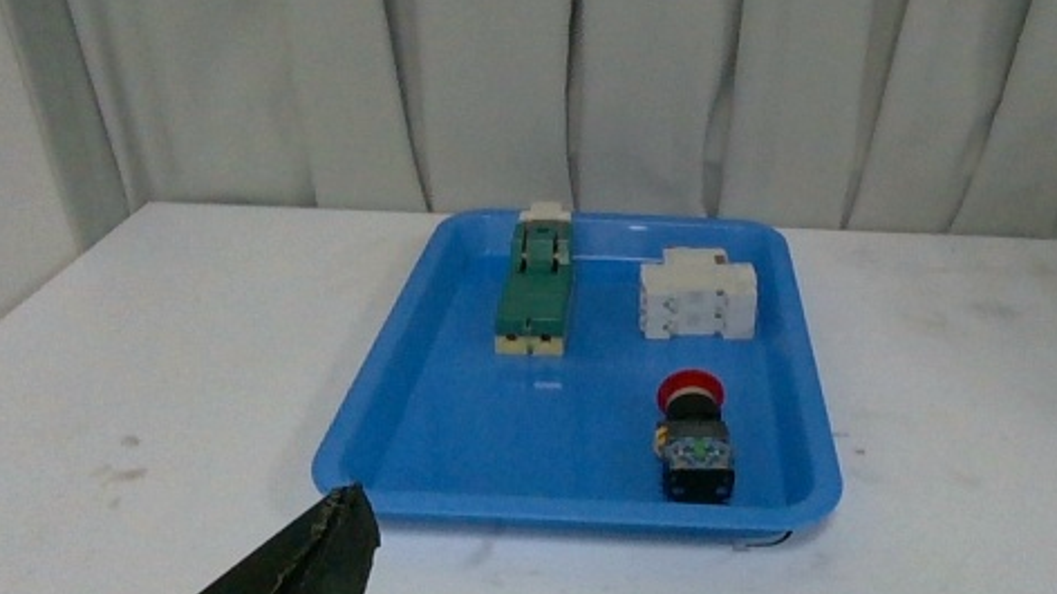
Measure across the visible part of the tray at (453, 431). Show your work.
Actual size ≈ 26.2 cm
Edge pixels: (367, 358), (819, 385)
Size in pixels = √((819 − 367)² + (385 − 358)²) = 453 px
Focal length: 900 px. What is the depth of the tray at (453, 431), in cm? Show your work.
Depth = focal length × actual size / size in pixels = 900 × 26.2 / 453 = 52.1 cm
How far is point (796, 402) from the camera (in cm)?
50.7
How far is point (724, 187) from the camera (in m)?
0.721
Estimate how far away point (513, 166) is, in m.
0.715
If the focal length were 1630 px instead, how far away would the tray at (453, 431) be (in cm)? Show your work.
Depth = focal length × actual size / size in pixels = 1630 × 26.2 / 453 = 94.3 cm
